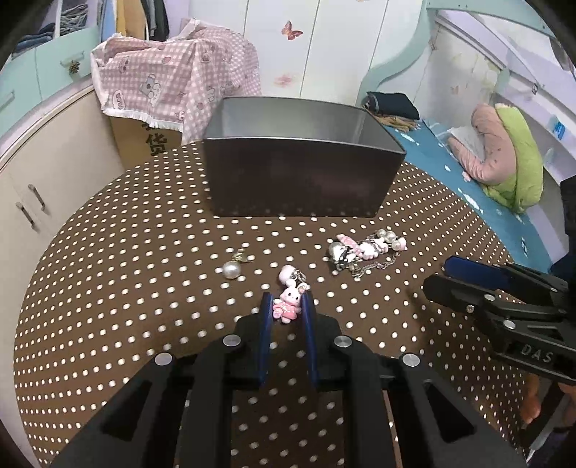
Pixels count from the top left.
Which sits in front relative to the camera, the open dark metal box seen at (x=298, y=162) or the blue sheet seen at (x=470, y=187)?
It looks like the open dark metal box is nearer.

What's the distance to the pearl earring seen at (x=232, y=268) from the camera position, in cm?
Depth: 13.6 cm.

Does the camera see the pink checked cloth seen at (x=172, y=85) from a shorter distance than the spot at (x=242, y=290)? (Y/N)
N

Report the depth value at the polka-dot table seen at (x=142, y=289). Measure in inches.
Looks like 5.0 in.

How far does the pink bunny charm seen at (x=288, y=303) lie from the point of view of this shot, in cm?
12.7 cm or so.

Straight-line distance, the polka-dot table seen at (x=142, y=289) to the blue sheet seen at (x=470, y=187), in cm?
My estimate is 131.9 cm.

